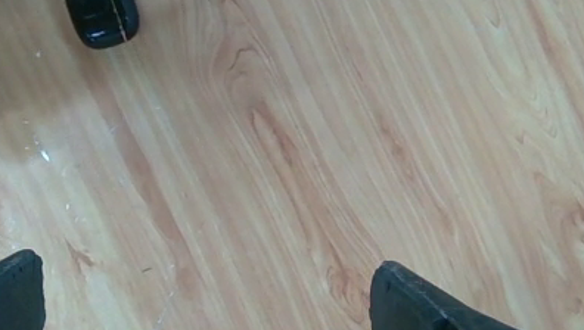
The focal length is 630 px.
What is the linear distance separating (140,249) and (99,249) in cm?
2.8

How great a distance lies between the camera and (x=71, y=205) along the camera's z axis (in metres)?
0.42

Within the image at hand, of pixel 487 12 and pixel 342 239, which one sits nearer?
pixel 342 239

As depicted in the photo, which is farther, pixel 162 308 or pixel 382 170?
pixel 382 170

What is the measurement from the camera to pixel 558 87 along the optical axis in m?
0.51

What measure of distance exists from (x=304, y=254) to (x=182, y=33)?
0.18 meters

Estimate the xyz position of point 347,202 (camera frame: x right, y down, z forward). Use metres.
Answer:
(0.039, 0.028, 0.465)

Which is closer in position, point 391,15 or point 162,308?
point 162,308

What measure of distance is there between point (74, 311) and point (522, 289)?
1.080 ft

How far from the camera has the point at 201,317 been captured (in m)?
0.44

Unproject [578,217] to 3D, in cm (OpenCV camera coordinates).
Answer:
(21.7, 4.1, 50.2)

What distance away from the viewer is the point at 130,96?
17.24 inches

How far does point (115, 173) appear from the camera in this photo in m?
0.43

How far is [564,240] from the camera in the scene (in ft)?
1.64

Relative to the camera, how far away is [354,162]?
0.47m

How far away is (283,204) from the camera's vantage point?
456 millimetres

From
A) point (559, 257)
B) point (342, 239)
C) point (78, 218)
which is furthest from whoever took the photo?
point (559, 257)

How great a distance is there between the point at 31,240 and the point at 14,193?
0.04 metres

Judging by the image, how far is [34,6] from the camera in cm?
42.8

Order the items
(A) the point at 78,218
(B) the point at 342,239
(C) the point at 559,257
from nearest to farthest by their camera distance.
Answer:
1. (A) the point at 78,218
2. (B) the point at 342,239
3. (C) the point at 559,257

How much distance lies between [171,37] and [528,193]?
0.29 meters

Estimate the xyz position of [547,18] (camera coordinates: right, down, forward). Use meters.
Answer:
(0.193, -0.111, 0.508)

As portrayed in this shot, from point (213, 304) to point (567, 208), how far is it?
10.95 inches
